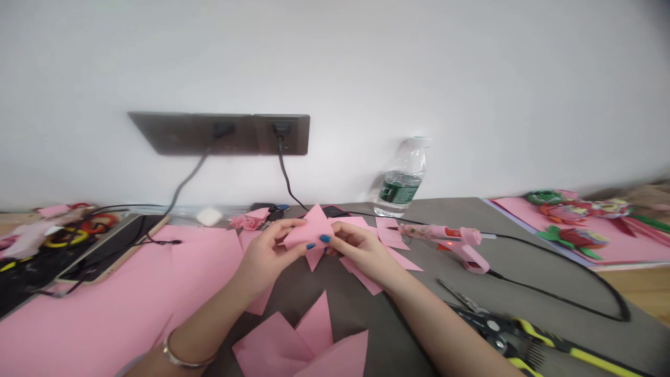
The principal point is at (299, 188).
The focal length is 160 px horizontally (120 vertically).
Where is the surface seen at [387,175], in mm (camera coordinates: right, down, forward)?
(175, -35, 325)

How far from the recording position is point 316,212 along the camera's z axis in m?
0.27

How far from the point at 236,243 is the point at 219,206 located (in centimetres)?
16.0

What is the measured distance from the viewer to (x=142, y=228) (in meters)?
0.40

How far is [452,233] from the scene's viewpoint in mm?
246

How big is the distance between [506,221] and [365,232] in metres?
0.38

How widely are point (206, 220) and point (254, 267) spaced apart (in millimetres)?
208

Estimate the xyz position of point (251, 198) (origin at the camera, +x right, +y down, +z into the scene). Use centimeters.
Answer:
(-12.2, 3.0, 41.0)

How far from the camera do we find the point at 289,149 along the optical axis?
0.28 metres

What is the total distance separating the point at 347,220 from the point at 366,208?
9.4cm

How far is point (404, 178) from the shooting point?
1.011 ft

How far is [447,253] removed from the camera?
0.28m

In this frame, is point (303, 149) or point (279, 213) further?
point (279, 213)

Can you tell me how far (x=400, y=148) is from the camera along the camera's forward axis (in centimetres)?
29.5

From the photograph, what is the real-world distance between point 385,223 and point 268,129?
1.087 feet

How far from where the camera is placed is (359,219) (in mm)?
348

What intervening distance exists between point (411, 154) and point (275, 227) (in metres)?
0.28

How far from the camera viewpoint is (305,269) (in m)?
0.26

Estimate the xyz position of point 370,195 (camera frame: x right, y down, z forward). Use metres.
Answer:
(0.178, 0.022, 0.413)
